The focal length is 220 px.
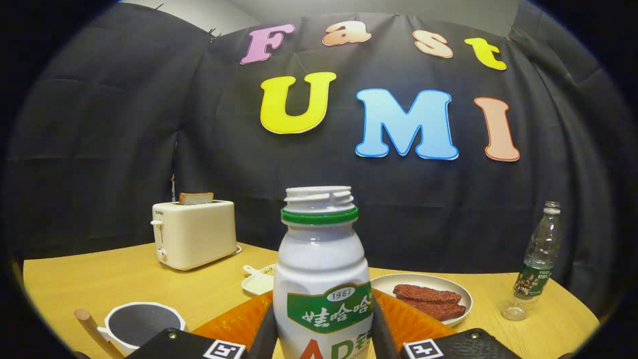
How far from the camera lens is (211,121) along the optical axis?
0.840m

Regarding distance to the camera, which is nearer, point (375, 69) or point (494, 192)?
point (494, 192)

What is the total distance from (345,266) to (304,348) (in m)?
0.060

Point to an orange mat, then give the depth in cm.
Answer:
(233, 324), 8.2 cm

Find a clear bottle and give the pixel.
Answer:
(539, 260)

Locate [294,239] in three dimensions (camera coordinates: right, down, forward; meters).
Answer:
(-0.012, 0.032, 0.097)

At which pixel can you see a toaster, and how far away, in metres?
(193, 234), 0.397 metres

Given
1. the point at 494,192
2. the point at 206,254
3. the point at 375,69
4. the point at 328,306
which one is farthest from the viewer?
the point at 375,69

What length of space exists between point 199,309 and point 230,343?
283 mm

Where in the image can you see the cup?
(140, 324)

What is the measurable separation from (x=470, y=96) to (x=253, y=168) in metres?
0.823

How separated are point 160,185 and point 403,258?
97.3cm

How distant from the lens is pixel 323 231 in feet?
0.309

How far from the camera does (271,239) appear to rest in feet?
2.350

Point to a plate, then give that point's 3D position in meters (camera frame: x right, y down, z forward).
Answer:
[394,279], at (0.153, 0.227, 0.382)

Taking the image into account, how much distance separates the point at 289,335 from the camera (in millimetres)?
88

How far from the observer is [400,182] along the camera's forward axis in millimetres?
627

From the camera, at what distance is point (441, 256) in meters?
0.567

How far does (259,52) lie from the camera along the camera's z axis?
82.8 centimetres

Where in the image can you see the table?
(92, 284)

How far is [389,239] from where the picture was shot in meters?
0.618

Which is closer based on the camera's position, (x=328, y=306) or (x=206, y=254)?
(x=328, y=306)

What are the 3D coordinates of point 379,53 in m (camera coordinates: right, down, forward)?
(0.217, -0.555, 0.686)
